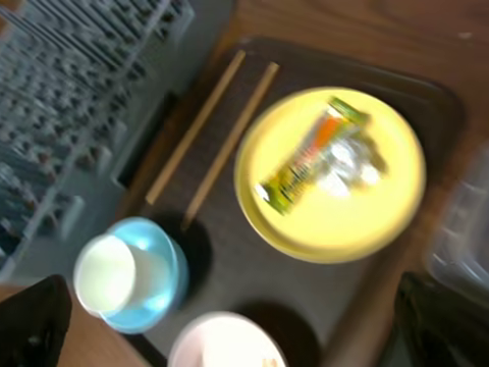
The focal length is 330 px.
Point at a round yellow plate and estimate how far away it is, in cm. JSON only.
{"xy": [334, 229], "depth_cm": 33.8}
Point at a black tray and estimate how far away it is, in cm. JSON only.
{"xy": [291, 294], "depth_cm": 33.8}
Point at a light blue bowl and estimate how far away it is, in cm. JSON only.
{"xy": [140, 232], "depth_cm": 39.4}
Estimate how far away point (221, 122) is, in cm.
43.4
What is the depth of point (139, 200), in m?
0.453
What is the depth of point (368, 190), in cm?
33.5
